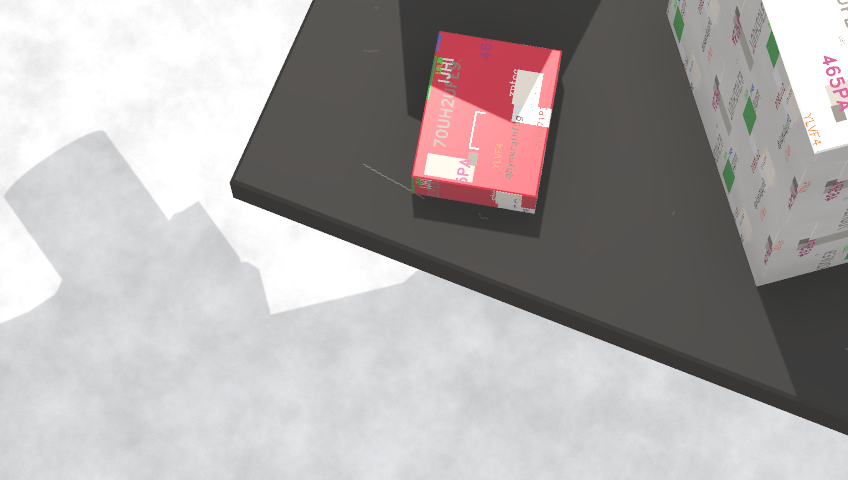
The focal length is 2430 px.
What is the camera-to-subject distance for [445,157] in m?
1.250

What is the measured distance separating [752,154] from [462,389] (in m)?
1.027

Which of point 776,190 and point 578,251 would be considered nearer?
point 776,190

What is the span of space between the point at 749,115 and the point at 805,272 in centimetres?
12.2

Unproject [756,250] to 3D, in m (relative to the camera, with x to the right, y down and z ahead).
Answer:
(0.169, 0.005, 1.233)

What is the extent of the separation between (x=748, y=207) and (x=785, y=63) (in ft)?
0.531

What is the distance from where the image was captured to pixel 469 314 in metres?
2.211

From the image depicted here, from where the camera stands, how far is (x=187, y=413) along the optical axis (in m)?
2.184

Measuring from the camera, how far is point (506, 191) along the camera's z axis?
124.4 cm

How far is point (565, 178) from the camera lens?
1275 millimetres

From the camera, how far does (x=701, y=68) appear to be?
125.1 centimetres

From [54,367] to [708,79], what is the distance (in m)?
1.088

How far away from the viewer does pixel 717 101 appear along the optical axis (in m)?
1.233

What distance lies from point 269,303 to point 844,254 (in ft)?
3.401

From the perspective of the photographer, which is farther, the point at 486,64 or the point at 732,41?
the point at 486,64

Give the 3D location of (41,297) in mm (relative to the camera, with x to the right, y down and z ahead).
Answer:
(-349, 52, 2218)

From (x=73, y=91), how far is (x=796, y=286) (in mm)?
1159

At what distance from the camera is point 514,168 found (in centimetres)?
124.8

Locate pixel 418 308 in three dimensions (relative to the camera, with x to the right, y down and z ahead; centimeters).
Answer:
(-0.5, 6.2, 221.3)

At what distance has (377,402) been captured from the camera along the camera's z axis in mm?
2186
